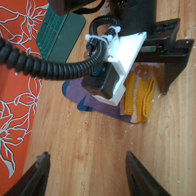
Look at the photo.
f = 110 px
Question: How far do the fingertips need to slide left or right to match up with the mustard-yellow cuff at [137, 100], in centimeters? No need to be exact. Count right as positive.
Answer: 11

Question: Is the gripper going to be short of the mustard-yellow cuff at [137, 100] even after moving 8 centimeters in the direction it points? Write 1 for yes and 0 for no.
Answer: 1

